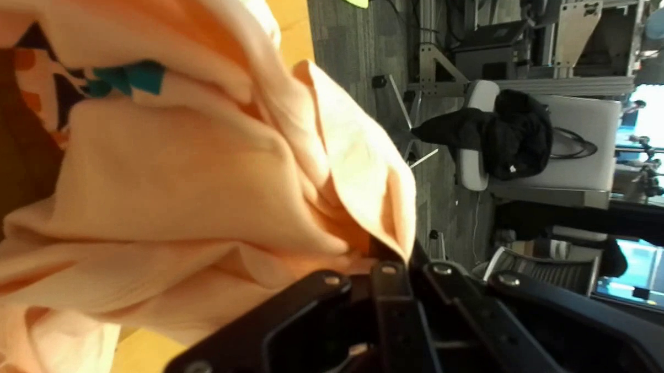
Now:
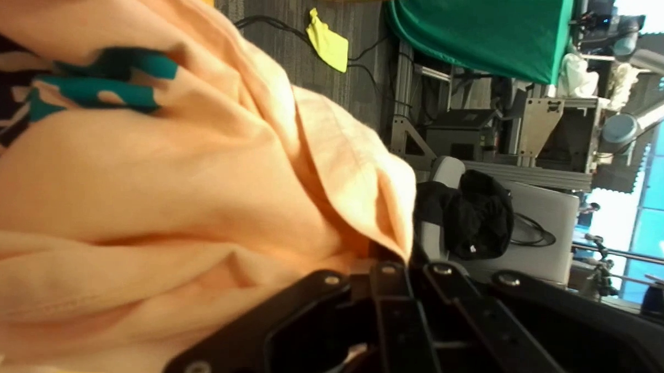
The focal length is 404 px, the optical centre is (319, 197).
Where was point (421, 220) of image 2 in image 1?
[459, 148]
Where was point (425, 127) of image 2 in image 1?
[453, 51]
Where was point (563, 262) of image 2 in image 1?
[606, 170]
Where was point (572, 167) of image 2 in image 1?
[612, 70]
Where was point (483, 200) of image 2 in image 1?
[521, 119]
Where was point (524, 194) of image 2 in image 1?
[562, 107]
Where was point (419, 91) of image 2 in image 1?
[444, 13]
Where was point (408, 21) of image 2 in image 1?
out of view
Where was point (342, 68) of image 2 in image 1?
[364, 4]
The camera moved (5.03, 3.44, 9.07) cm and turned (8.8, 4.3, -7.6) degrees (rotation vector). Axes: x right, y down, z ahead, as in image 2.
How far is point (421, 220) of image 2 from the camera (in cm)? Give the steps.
Match in image 1: (459, 148)
Lens distortion: small
With the camera's turn undone = (459, 148) rotated by (-8.8, -4.3, 7.6) degrees = (426, 227)
Disparity in y = 227 − 220 = 7 px, too small to triangulate
Depth by eye ≈ 175.9 cm
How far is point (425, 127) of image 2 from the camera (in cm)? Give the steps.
Match in image 1: (453, 51)
Lens distortion: small
With the camera's turn undone = (453, 51) rotated by (-8.8, -4.3, 7.6) degrees = (429, 136)
Disparity in y = 136 − 127 = 9 px, too small to triangulate
Depth by eye ≈ 252.5 cm
